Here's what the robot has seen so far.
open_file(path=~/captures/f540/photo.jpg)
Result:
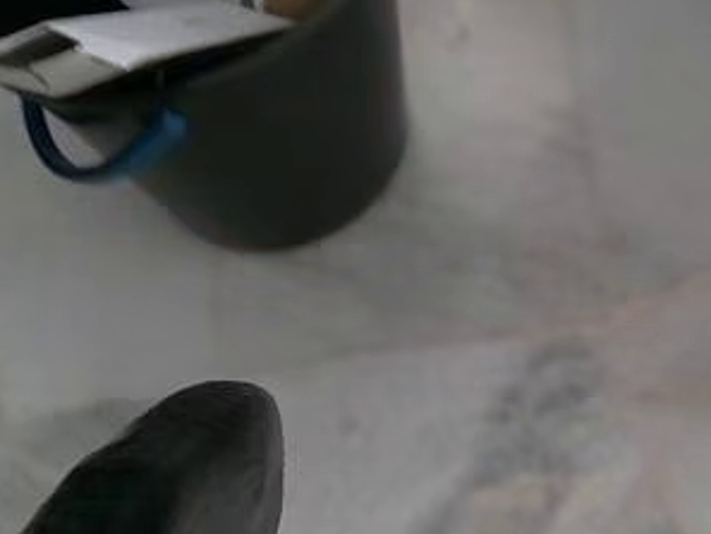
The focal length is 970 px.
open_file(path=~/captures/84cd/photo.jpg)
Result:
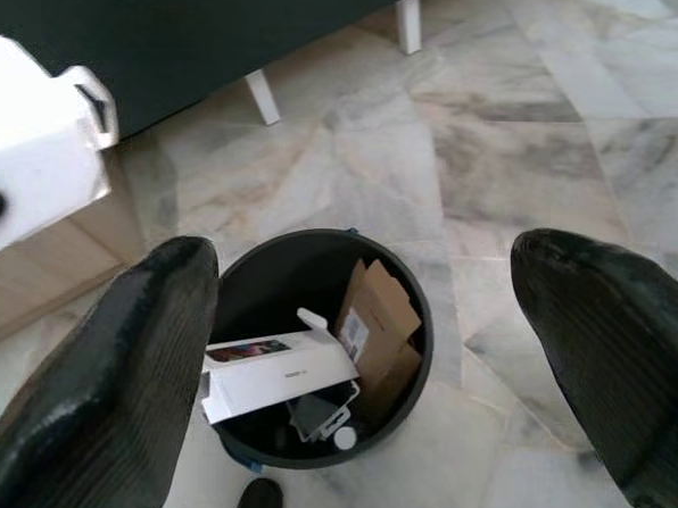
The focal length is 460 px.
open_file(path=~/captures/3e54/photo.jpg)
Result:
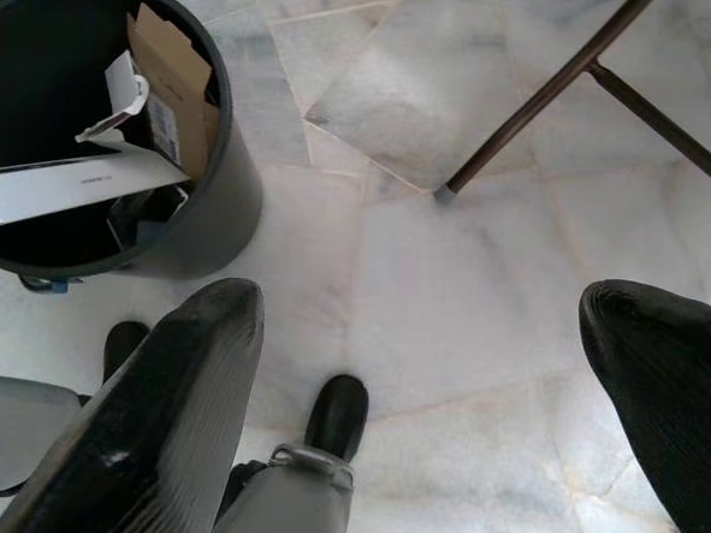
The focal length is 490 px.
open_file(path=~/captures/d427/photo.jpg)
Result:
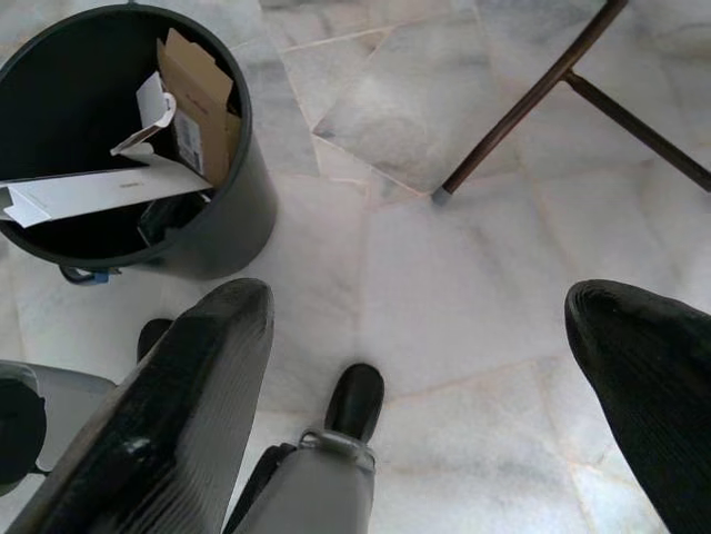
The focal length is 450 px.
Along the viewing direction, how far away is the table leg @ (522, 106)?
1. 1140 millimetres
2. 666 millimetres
2.
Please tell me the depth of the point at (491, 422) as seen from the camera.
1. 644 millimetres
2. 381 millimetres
1.
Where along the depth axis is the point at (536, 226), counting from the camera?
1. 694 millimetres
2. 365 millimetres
1.
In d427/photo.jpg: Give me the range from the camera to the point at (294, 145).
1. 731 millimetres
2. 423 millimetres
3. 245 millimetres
1.
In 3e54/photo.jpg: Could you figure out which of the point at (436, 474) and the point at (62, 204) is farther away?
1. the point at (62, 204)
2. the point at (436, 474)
2.
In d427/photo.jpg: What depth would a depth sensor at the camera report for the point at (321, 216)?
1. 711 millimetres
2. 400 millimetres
1.
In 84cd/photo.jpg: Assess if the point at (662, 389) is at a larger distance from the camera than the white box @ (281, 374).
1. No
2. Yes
1.
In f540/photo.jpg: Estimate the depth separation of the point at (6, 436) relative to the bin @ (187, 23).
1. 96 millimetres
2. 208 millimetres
2.
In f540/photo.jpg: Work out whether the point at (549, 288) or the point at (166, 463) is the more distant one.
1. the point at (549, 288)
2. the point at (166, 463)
1.
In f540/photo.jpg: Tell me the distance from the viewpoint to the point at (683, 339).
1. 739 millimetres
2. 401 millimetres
1.
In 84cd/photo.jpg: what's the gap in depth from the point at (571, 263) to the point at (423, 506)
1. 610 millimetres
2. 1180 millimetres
1.
